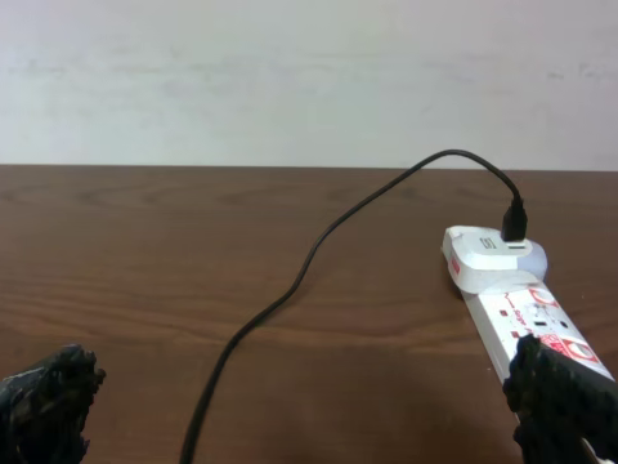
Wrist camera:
Q1. In this picture, how far from the camera is the pale wall @ column 296, row 77?
A1. 563 millimeters

Q2. Please tell me the depth of the point at column 86, row 172 as seen from the camera.
A2. 637 millimeters

Q3. depth of the charger @ column 309, row 258
A3. 419 millimeters

Q4. How far is the socket @ column 523, row 309 from me, looking through this camera?
A4. 322 millimeters

